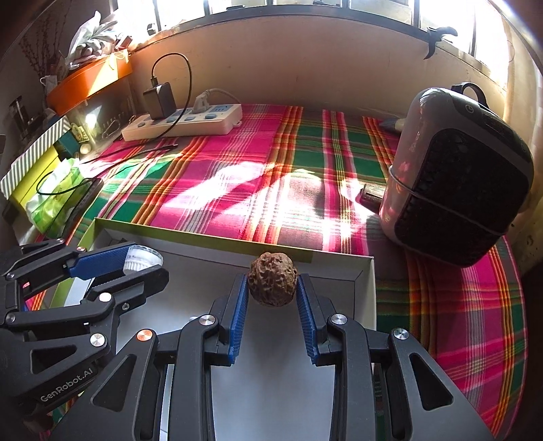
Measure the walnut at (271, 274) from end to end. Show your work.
Physical size ~ 2.8 cm
Edges: (270, 305), (273, 253)
Size in pixels = sqrt((273 - 270)**2 + (305 - 253)**2) = 52 px
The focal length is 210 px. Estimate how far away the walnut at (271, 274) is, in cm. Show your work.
Distance = focal length * physical size / size in pixels = 210 * 2.8 / 52 = 11.3 cm
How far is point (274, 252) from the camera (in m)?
0.128
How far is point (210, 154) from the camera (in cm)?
25.6
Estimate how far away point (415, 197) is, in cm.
11.2
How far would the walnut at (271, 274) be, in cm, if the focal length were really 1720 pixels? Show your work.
Distance = focal length * physical size / size in pixels = 1720 * 2.8 / 52 = 92.6 cm
